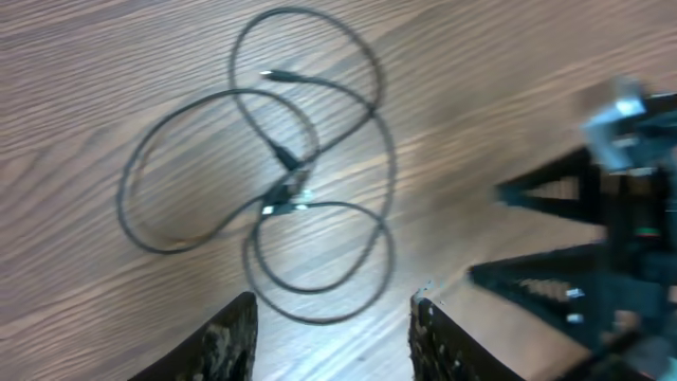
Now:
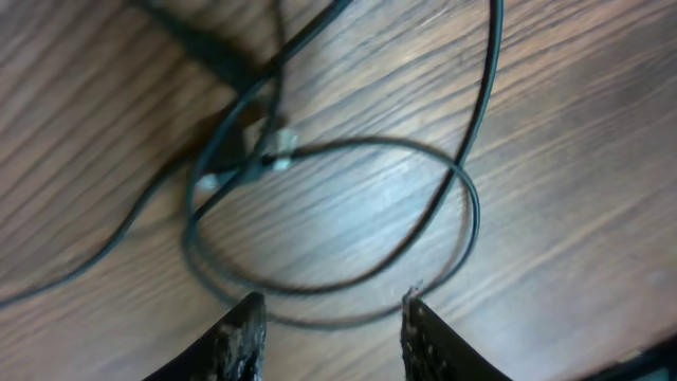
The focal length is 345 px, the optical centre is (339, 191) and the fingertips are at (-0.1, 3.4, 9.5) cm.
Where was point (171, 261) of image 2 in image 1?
[234, 255]
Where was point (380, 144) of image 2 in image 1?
[345, 206]
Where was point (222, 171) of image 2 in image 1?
[275, 206]
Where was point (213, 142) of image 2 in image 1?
[274, 191]
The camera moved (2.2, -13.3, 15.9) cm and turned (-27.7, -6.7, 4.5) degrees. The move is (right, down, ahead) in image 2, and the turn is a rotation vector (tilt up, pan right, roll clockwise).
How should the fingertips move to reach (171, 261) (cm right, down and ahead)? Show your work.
In image 1: (234, 255)
Lens distortion: small
Without the rotation = (234, 255) rotated by (27.7, 6.7, -4.5) degrees = (274, 91)
Disparity in y = 91 - 261 = -170 px
Pixels from centre = 91 - 191 = -100 px
Depth = (focal length * move down - pixels from centre * move ahead) / disparity = (345 * (-13.3) - (-100) * 15.9) / (-170) = (-4588.5 - (-1590)) / (-170) = -2998.5 / (-170) = 17.6 cm
Right of the camera = (x - centre x) * depth / focal length = (171 - 339) * 17.6 / 345 = -8.6 cm
Down from the camera = (y - centre y) * depth / focal length = (261 - 191) * 17.6 / 345 = 3.6 cm
Offset = (right, down, depth) - fingertips = (-8.6, 3.6, 17.6) - (-0.1, 3.4, 9.5) = (-8.5, 0.2, 8.1) cm
Would the fingertips close on that exact spot? no
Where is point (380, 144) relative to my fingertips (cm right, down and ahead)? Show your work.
In image 1: (345, 206)
Lens distortion: small
Without the rotation = (345, 206) rotated by (27.7, 6.7, -4.5) degrees = (383, 25)
Disparity in y = 25 - 144 = -119 px
Pixels from centre = 25 - 191 = -166 px
Depth = (focal length * move down - pixels from centre * move ahead) / disparity = (345 * (-13.3) - (-166) * 15.9) / (-119) = (-4588.5 - (-2639.4)) / (-119) = -1949.1 / (-119) = 16.4 cm
Right of the camera = (x - centre x) * depth / focal length = (380 - 339) * 16.4 / 345 = 1.9 cm
Down from the camera = (y - centre y) * depth / focal length = (144 - 191) * 16.4 / 345 = -2.2 cm
Offset = (right, down, depth) - fingertips = (1.9, -2.2, 16.4) - (-0.1, 3.4, 9.5) = (2.0, -5.6, 6.9) cm
Would the fingertips close on that exact spot? no
